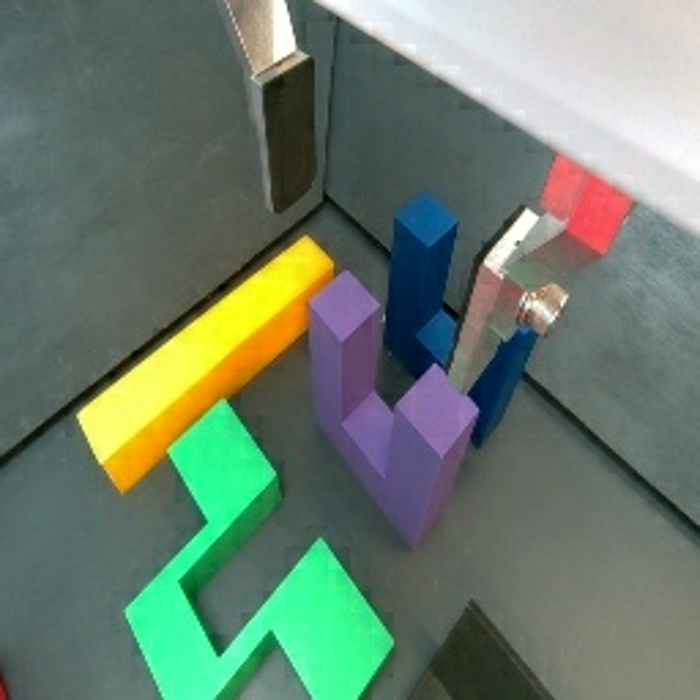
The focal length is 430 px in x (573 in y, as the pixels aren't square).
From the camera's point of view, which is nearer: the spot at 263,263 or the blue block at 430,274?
blue block at 430,274
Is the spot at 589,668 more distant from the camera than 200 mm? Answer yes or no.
yes
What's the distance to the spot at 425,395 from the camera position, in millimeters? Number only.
216
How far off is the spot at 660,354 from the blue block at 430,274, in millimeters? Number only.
165
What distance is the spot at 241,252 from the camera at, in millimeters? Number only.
389
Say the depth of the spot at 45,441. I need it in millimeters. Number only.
313
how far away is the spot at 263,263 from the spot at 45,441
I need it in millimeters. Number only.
204
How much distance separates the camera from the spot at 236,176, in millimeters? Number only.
383
